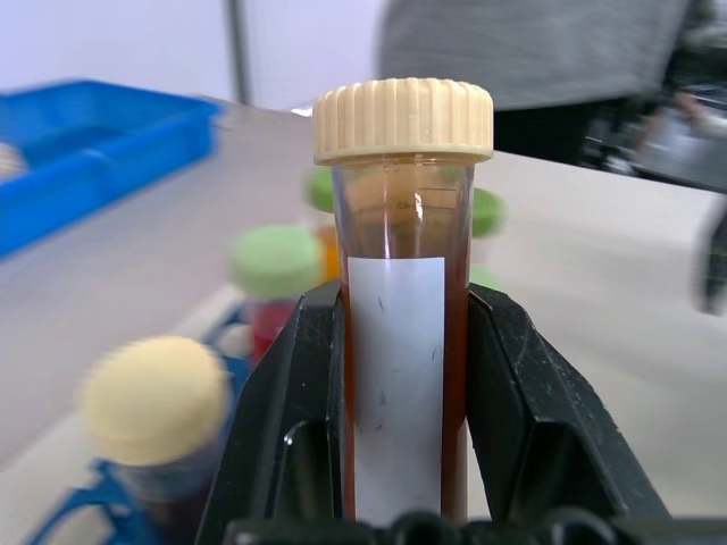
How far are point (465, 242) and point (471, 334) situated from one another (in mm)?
17

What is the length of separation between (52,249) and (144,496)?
316mm

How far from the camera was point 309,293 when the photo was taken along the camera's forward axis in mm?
86

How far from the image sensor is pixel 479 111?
0.074 m

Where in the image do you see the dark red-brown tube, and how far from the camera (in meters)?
(400,342), 0.077 meters

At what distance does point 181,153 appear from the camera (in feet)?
1.633

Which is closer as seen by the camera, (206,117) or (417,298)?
(417,298)

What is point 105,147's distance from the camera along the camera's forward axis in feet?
1.334

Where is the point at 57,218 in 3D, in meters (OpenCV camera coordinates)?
(-0.265, -0.048, 0.384)

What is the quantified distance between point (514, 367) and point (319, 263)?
11.2 cm

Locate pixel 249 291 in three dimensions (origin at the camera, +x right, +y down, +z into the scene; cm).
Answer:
(-4.4, 0.7, 17.3)

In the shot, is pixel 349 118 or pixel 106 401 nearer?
pixel 349 118

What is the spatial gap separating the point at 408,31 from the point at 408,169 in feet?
2.825

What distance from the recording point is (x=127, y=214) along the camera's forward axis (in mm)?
421

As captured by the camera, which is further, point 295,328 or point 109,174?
point 109,174

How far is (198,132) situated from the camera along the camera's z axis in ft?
1.690

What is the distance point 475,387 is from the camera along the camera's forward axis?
0.079 meters

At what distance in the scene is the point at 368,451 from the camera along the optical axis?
84mm
